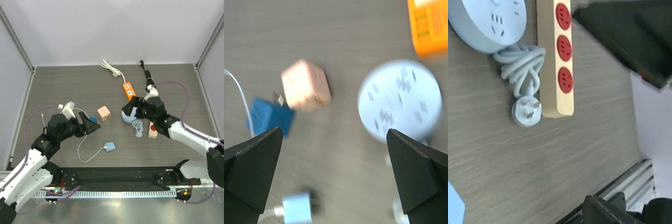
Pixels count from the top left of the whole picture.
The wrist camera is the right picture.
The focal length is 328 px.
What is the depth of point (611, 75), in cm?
64.9
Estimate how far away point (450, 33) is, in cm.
33.8
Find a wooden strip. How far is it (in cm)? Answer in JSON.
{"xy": [554, 32], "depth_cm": 43.8}
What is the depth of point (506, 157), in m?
0.401
